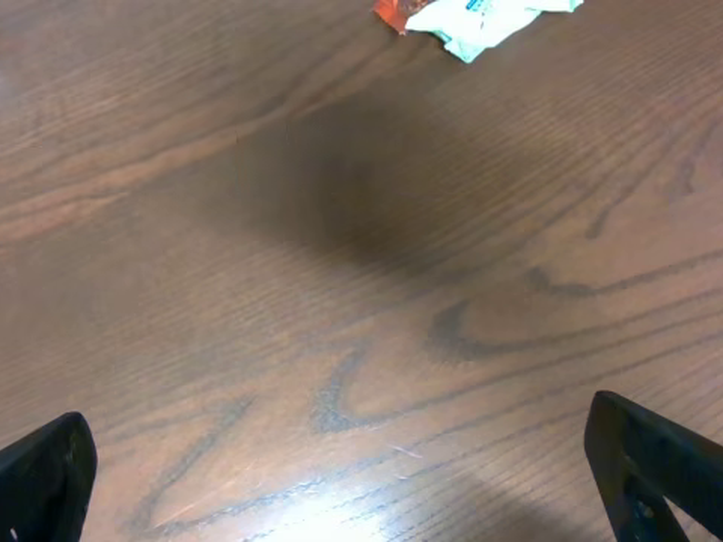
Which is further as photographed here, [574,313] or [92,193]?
[92,193]

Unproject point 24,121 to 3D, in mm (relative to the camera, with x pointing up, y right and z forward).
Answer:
(124, -278, 382)

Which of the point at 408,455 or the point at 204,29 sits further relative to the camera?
the point at 204,29

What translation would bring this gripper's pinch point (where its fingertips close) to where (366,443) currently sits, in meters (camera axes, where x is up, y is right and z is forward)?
(-0.079, 0.010, 0.227)

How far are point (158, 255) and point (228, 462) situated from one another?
0.512 ft

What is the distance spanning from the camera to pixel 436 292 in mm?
344

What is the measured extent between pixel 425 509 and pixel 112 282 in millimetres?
268

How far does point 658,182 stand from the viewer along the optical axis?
36.1 cm

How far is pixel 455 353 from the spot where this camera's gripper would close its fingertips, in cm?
25.1

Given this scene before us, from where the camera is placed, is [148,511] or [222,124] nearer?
[148,511]

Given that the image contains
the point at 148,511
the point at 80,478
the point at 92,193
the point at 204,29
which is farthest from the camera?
the point at 204,29

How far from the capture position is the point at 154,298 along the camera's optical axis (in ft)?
1.130

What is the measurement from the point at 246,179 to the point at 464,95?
17.9cm

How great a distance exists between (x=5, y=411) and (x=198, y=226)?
188 mm

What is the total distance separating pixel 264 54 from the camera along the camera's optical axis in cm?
39.2

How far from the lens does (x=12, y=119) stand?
0.382 metres

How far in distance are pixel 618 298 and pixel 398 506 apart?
7.92 inches

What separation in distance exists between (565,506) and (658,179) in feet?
0.766

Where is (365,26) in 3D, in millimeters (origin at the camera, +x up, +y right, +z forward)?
(200, 2, 397)

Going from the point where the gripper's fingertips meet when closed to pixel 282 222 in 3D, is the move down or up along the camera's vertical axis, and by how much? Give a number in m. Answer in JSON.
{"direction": "up", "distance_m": 0.071}

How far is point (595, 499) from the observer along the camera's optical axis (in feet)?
1.028

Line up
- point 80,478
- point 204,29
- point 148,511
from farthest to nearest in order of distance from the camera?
1. point 204,29
2. point 148,511
3. point 80,478

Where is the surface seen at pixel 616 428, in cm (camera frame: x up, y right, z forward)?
(-2.7, 4.4, 8.8)

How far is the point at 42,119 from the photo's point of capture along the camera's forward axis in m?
0.382

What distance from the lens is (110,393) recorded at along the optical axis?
12.96 inches

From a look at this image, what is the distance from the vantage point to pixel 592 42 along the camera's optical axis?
390mm

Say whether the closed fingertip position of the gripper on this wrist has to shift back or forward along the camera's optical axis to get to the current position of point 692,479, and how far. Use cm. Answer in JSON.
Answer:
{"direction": "back", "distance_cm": 2.3}
